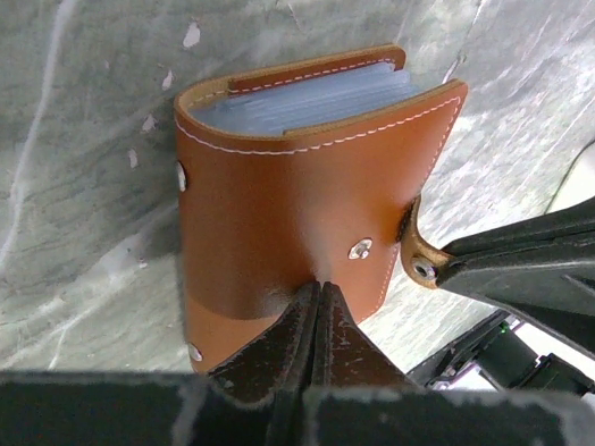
Depth check: which is nearer the camera, pixel (436, 187) or the top cover @ (282, 198)?
=> the top cover @ (282, 198)
In three-dimensional space, how far apart are the top cover @ (282, 198) and pixel (345, 277) in centimetres?
=> 5.5 cm
What's the camera depth reading for pixel (102, 68) in centimetres?
=> 9.4 cm
